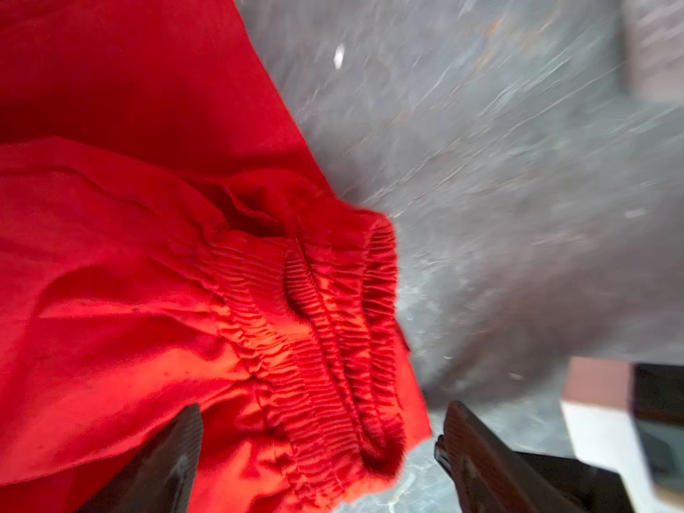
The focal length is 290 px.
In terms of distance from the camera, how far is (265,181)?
15.0 centimetres

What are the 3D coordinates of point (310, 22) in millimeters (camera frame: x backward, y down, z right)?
(-154, -118, -18)

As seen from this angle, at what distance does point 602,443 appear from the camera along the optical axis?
0.368 ft

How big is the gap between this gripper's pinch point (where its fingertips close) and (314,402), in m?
0.061

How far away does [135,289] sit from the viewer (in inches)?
5.36

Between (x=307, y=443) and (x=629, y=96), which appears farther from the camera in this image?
(x=629, y=96)

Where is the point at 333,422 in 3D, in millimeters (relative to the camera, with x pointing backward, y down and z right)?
(-152, 82, -5)

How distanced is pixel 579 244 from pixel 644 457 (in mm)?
150

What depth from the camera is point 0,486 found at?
5.46 inches

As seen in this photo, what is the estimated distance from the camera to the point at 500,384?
0.762ft

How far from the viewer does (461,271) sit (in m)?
0.204

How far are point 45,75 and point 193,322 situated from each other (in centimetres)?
13.4

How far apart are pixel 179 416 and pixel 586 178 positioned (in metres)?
0.263

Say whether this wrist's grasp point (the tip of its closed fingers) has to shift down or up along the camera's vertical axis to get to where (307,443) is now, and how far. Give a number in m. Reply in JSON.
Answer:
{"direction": "down", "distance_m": 0.040}

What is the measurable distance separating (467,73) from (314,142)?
9.9 centimetres

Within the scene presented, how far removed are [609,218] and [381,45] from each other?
194 mm

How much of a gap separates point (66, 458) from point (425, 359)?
0.214m

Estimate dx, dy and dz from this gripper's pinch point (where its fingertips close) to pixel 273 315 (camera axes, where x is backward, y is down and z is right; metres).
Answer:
(-0.046, -0.023, -0.027)

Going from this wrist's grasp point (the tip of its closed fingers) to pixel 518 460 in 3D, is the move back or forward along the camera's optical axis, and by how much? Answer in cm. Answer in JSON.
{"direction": "back", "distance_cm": 2.2}

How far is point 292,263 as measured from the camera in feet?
0.462

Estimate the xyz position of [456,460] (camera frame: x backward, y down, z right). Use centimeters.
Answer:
(-8.9, 5.7, 3.4)

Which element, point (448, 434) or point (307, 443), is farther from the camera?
point (307, 443)

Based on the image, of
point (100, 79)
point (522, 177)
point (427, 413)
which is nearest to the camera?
point (100, 79)

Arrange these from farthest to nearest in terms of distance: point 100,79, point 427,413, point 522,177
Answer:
point 427,413 → point 522,177 → point 100,79

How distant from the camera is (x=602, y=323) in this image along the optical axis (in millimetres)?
237

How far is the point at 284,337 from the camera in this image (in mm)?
146
